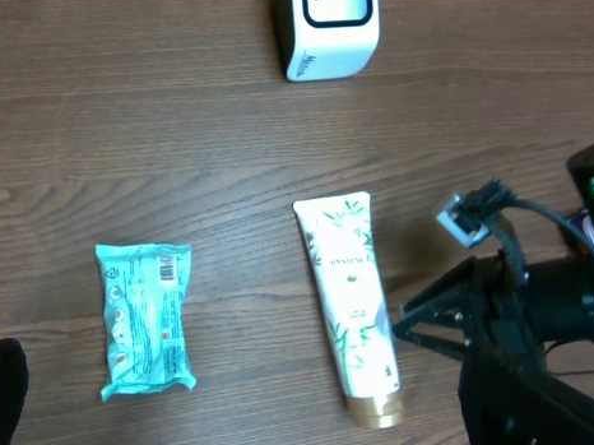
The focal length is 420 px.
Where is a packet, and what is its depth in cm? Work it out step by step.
Position in the image: (145, 320)
Endpoints: (143, 244), (148, 393)
Size in the image = sqrt((148 - 143)^2 + (393 - 244)^2) = 149 px
Physical size ≈ 12.8 cm
Depth = focal length * physical size / size in the image = 420 * 12.8 / 149 = 36.1 cm
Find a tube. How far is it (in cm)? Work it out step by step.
Position in the image: (349, 304)
Endpoints: (323, 317), (385, 307)
Size in the image = sqrt((385 - 323)^2 + (317 - 307)^2) = 63 px
Physical size ≈ 6.1 cm
Depth = focal length * physical size / size in the image = 420 * 6.1 / 63 = 40.7 cm
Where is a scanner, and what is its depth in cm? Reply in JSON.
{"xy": [329, 23], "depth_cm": 39.1}
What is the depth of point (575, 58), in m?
0.527
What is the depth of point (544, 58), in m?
0.518
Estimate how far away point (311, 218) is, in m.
0.416
